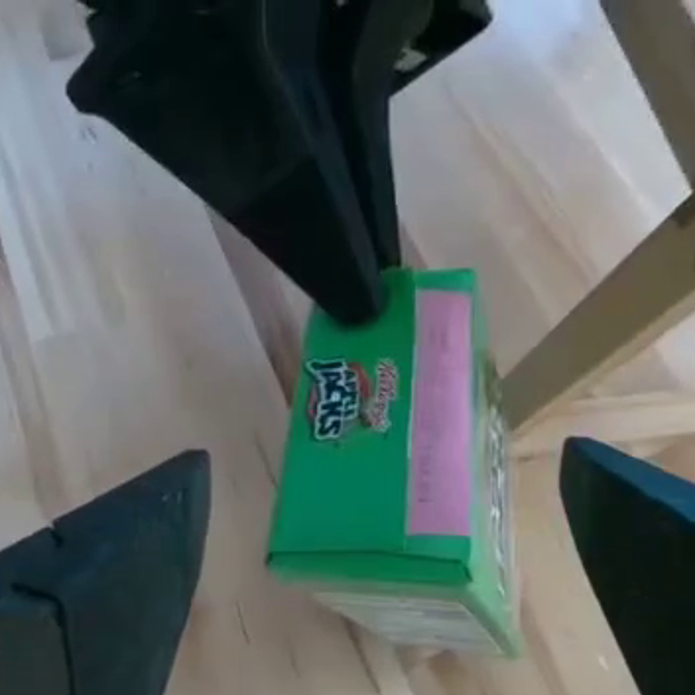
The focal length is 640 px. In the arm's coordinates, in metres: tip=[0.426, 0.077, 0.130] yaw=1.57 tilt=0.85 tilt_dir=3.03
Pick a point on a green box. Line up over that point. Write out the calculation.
Green box: pixel (396, 443)
Going straight down, the gripper lands at: (373, 487)
Offset right in the picture: about 0.005 m
Offset up in the picture: about 0.009 m
Picture right, in the arm's axes = (cos(yaw), sin(yaw)) = (cos(1.57), sin(1.57)) = (0.001, 1.000)
Picture up, in the arm's axes = (-sin(yaw), cos(yaw)) = (-1.000, 0.001)
Move = offset right * picture right + offset up * picture up = 0.005 * (0.001, 1.000) + 0.009 * (-1.000, 0.001) = (-0.009, 0.005) m
New position = tip + move = (0.426, 0.077) + (-0.009, 0.005) = (0.417, 0.082) m
Length of the move = sqrt((-0.009)^2 + 0.005^2) = 0.010 m
Lined up before the move (within 0.02 m)? 0.010 < 0.02, so yes
